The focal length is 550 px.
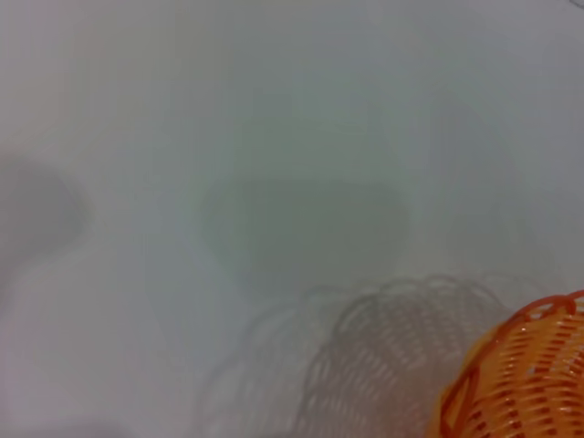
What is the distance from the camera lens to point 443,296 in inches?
11.07

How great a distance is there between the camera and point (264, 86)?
0.249 meters

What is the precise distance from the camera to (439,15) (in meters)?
0.356

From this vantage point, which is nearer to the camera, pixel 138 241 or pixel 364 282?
pixel 138 241

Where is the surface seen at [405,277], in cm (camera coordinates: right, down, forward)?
(5.8, 2.7, 26.9)

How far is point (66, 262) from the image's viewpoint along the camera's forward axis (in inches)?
6.97

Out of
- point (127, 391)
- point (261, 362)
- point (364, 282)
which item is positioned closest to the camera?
point (127, 391)

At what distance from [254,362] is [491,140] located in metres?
0.226

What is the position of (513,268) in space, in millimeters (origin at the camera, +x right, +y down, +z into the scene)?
(132, 28, 325)

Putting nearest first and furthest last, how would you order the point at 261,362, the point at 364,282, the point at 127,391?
the point at 127,391 < the point at 261,362 < the point at 364,282

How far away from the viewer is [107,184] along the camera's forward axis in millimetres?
192

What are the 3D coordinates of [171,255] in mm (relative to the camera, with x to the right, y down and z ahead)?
(-41, 12, 199)

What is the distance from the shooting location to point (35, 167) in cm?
17.9

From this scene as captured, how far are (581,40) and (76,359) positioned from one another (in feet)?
1.611

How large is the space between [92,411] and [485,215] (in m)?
0.241

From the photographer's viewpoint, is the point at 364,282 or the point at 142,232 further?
the point at 364,282

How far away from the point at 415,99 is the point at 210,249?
0.168m

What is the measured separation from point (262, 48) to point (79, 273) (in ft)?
0.440

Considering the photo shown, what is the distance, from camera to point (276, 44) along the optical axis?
261 millimetres

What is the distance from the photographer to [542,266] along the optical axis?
34.4cm

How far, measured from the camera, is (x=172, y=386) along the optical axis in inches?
7.31

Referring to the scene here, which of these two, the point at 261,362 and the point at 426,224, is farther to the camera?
the point at 426,224

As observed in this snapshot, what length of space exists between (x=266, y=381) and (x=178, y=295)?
4.7 cm
